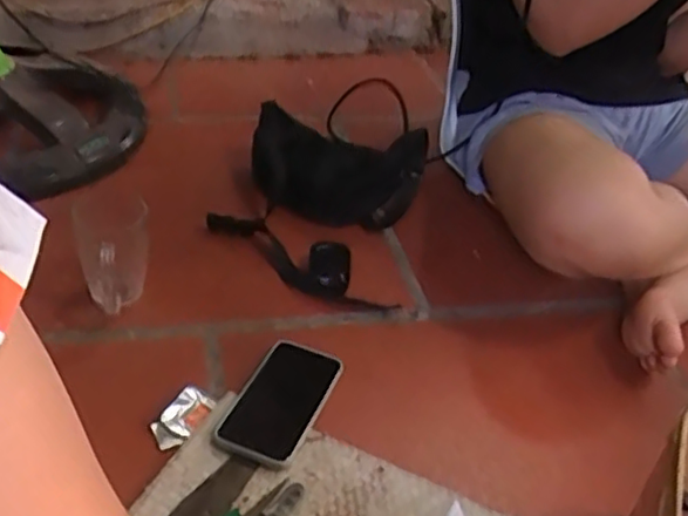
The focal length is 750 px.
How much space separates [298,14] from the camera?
140.8 cm

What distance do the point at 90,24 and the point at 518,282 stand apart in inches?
33.41

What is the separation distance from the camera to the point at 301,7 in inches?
56.28

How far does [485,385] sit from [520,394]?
0.122 ft

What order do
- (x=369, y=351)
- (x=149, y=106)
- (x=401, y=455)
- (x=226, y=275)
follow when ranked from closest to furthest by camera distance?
(x=401, y=455) → (x=369, y=351) → (x=226, y=275) → (x=149, y=106)

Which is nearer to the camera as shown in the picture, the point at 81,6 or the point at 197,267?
the point at 197,267

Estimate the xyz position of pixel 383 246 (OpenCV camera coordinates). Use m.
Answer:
(0.051, -0.014, 0.959)

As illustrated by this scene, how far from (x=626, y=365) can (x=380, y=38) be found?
2.662 ft

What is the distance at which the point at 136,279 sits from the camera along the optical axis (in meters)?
0.82

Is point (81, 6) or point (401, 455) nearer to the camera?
point (401, 455)

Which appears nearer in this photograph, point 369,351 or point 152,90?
point 369,351

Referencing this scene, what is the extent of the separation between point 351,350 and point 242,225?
0.774ft

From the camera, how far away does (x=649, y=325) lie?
81.2cm

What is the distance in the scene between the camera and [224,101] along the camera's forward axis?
4.088 ft

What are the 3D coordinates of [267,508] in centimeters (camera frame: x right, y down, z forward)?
(-6.6, 21.5, 63.8)

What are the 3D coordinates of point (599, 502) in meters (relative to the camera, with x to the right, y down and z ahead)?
(0.232, 0.223, 0.694)

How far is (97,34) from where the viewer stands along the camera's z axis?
1.26m

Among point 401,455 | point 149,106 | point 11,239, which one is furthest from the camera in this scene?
point 149,106

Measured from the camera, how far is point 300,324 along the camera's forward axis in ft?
2.73

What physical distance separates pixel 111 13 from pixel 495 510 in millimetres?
1037

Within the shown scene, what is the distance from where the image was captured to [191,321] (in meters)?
0.82

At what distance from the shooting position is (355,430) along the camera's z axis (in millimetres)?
745

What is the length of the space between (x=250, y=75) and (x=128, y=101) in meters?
0.26
